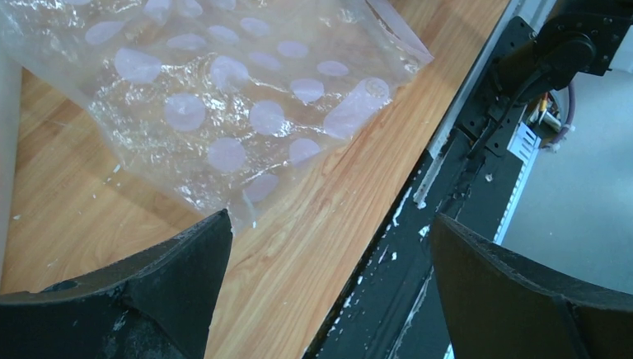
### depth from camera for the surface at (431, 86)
~0.398 m.

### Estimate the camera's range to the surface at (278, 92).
~0.337 m.

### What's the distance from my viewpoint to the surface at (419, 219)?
~0.362 m.

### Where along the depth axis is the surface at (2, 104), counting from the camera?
~0.253 m.

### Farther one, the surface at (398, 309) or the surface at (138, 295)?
The surface at (398, 309).

